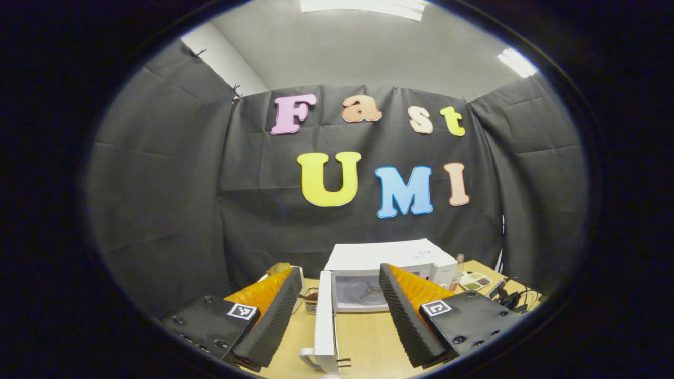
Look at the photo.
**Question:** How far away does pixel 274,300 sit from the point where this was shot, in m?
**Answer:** Looks like 0.082 m.

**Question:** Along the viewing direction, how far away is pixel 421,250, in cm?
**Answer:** About 54.9 cm from the camera.

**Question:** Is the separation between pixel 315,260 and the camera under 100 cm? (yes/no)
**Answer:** Yes.

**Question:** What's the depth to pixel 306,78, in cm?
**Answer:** Depth: 216.0 cm.

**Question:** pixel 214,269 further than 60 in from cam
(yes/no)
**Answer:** No.

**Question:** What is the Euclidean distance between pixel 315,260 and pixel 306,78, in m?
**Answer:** Roughly 2.912 m.

